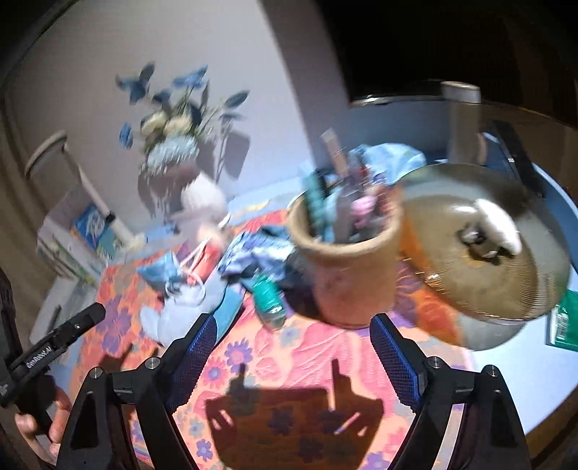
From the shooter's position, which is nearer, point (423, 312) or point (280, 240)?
point (423, 312)

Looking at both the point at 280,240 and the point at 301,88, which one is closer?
the point at 280,240

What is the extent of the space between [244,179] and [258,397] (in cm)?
47.5

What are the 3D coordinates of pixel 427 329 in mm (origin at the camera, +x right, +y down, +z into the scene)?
(139, 75, 190)

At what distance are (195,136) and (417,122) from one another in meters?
0.490

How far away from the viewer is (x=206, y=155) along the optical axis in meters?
0.471

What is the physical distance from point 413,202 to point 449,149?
0.172 metres

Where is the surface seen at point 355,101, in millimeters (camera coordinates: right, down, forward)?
(108, -263, 301)

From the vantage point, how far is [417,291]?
223 mm

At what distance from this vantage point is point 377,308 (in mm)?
198

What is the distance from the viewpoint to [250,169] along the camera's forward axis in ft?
1.651

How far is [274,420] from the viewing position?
17.6cm

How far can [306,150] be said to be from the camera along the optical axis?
1.546ft

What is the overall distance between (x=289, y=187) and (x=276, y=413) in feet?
1.451

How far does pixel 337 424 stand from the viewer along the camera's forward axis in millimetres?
157

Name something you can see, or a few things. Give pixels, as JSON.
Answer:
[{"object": "amber glass bowl", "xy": [506, 289]}]

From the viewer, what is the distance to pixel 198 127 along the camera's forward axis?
346 millimetres

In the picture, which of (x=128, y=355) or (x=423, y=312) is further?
(x=128, y=355)
